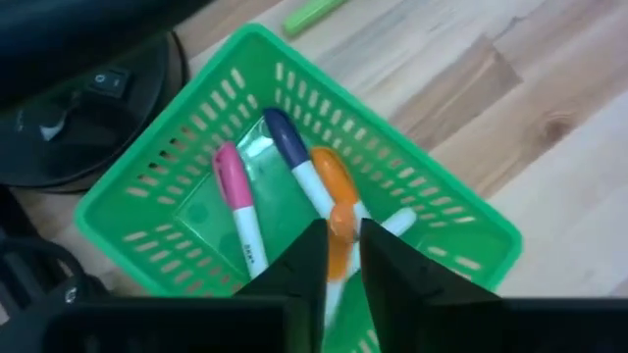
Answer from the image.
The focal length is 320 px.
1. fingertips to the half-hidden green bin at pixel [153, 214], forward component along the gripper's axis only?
4.5 cm
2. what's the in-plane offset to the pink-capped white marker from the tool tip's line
5.6 cm left, then 0.1 cm up
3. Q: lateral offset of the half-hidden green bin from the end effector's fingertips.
9.1 cm left
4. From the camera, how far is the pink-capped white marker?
17.0 cm
